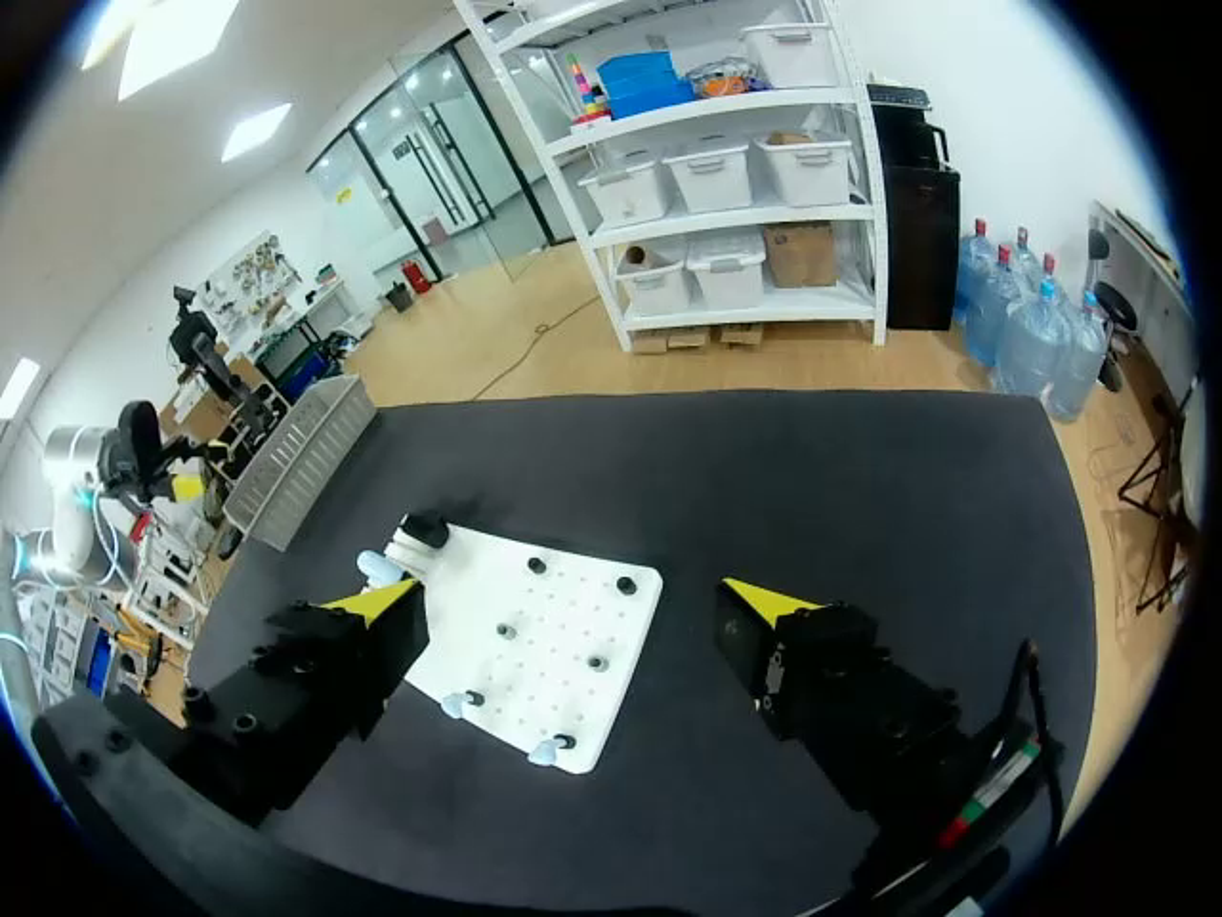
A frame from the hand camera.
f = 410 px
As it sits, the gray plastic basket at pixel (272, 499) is 3.1in tall.
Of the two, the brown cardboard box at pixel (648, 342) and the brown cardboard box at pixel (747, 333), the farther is the brown cardboard box at pixel (648, 342).
